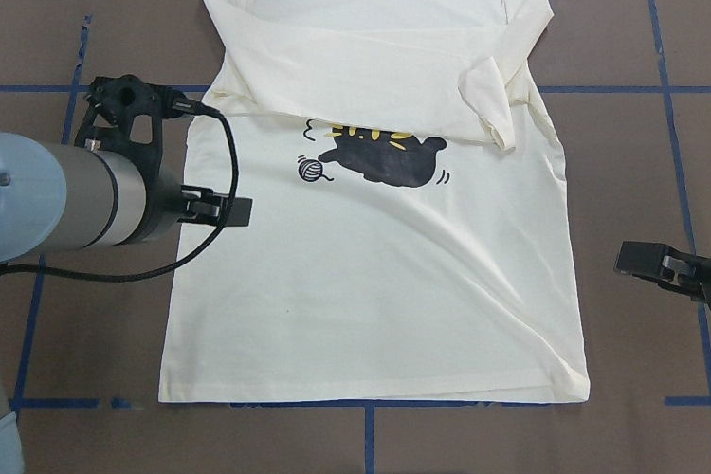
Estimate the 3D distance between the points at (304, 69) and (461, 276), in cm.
34.7
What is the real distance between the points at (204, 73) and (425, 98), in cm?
30.2
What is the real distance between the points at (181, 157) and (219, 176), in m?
0.058
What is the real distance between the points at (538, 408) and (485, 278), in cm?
15.7
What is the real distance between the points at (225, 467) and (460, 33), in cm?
62.2
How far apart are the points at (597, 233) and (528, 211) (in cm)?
8.9
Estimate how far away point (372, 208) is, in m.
0.834
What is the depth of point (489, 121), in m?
0.861
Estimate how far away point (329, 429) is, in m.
0.746
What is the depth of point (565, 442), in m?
0.744
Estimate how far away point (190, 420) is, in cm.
74.7
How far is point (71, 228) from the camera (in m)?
0.439
